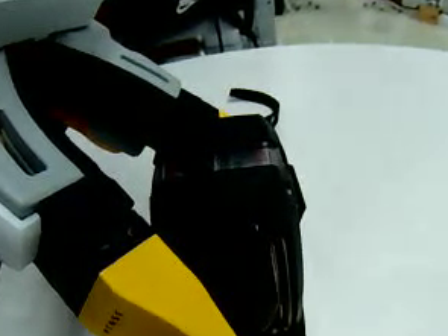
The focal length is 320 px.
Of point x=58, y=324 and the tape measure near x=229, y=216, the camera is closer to the tape measure near x=229, y=216.
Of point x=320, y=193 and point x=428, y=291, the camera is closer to point x=428, y=291.
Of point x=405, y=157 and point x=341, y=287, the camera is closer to point x=341, y=287.
